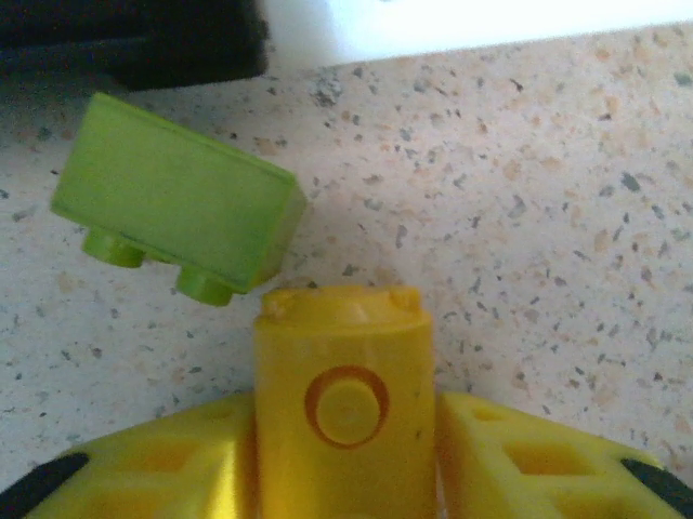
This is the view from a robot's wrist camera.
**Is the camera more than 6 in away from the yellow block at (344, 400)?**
no

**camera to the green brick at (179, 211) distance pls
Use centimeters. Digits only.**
6.1

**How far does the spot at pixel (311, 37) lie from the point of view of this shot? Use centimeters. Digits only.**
9.2

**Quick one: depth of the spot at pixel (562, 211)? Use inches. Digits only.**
3.8

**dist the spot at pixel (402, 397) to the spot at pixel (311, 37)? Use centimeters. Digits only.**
7.7

